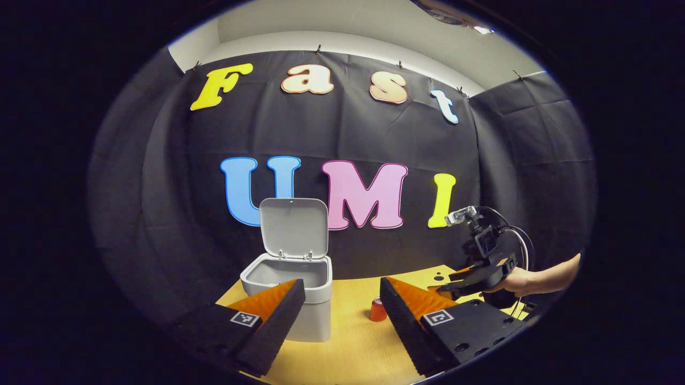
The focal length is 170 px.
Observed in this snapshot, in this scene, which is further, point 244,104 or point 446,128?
point 446,128

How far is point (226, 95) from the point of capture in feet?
1.70

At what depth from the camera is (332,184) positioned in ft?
2.15

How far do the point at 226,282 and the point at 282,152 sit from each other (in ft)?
2.63

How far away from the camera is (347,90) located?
61.7 cm

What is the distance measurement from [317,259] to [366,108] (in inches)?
27.13

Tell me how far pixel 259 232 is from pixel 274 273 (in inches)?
9.33

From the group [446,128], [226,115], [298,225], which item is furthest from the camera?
[446,128]

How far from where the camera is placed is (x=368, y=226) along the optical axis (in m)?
0.71

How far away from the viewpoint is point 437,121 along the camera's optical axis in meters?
0.70

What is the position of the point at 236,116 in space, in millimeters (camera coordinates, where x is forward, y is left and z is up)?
(548, 456, 394)

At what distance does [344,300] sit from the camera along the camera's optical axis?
1.938 ft

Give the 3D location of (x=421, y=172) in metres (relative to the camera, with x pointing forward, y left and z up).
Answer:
(0.702, -0.349, 0.124)

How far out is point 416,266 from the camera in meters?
0.79

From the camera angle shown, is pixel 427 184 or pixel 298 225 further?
pixel 427 184

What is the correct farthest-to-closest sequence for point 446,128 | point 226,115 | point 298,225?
1. point 446,128
2. point 226,115
3. point 298,225

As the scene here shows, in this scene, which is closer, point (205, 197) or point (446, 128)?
point (205, 197)

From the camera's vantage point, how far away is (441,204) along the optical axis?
73.4cm

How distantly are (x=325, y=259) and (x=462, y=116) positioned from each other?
1.12m

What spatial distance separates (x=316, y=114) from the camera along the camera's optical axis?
24.09 inches

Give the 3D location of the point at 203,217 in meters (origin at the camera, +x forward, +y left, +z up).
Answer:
(0.581, 0.636, -0.104)

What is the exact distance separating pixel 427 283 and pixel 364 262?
14.09 inches

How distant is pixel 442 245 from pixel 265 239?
843mm
